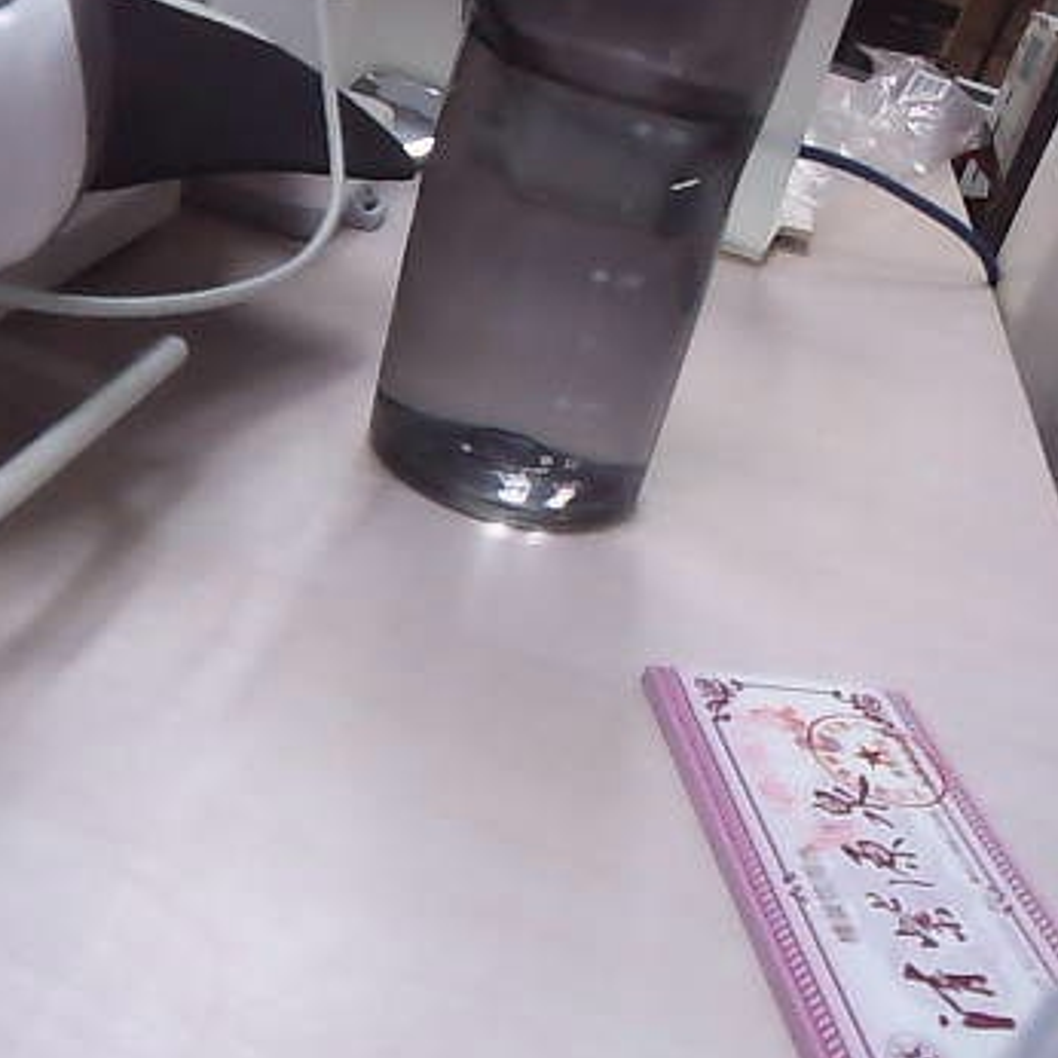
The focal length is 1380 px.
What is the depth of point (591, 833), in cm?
23.9
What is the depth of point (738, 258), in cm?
56.0
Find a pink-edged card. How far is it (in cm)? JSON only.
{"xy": [857, 912], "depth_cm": 23.8}
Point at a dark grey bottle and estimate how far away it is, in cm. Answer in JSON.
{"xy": [582, 240], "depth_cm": 29.2}
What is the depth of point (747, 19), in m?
0.275
